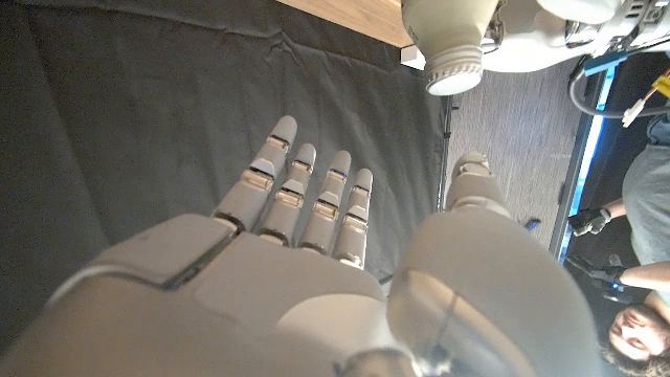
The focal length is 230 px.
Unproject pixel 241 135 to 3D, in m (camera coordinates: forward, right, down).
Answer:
(0.519, -0.217, -0.126)

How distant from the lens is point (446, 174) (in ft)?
3.586

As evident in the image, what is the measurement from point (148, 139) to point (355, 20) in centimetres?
55.4

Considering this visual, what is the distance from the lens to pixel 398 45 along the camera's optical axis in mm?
750

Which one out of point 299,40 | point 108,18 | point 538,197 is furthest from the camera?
point 538,197

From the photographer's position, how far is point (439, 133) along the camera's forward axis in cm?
100.0

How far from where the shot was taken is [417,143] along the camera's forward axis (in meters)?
0.916

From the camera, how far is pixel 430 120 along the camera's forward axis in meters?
0.950

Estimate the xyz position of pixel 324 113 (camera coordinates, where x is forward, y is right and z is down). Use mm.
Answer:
(630, -40, -208)

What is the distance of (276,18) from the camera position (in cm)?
51.3

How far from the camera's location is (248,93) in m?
0.510

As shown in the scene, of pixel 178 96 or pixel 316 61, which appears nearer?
pixel 178 96

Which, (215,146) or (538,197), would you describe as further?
(538,197)

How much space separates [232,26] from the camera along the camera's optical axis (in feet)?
1.534

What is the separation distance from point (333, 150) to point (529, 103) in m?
1.513

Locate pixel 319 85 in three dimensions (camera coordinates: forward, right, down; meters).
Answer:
(0.607, -0.049, -0.268)

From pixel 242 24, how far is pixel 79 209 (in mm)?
434

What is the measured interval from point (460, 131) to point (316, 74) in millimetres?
1034

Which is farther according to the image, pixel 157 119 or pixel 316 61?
pixel 316 61

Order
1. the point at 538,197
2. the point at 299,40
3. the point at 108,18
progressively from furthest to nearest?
the point at 538,197 > the point at 299,40 > the point at 108,18

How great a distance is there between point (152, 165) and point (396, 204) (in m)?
0.733

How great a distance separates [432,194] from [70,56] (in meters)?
1.097

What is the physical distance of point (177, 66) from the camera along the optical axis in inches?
17.04
